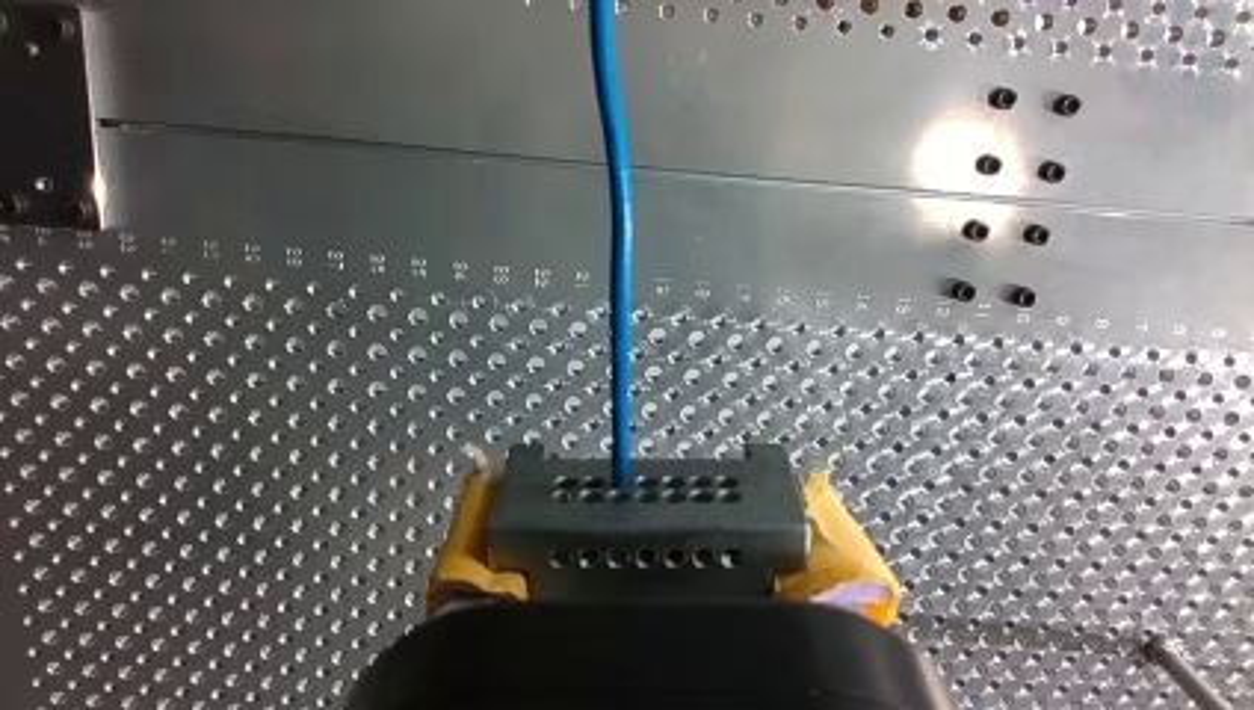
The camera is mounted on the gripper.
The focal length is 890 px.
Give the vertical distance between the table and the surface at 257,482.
0 mm
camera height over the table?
432 mm
